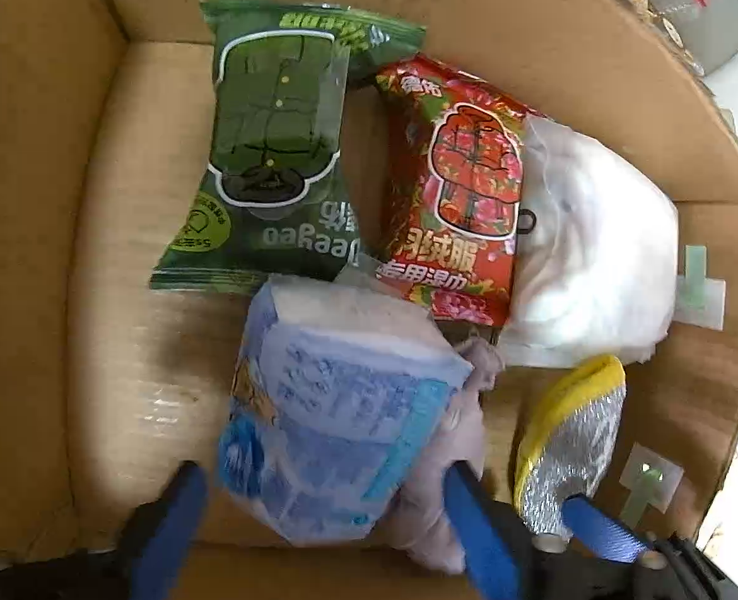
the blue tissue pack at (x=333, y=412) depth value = 103 millimetres
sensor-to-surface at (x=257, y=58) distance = 97 millimetres
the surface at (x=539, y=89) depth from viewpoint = 140 millimetres
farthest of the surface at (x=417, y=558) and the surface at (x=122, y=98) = the surface at (x=417, y=558)
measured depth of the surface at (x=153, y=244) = 134 millimetres
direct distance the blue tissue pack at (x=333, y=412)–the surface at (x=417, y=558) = 111 millimetres
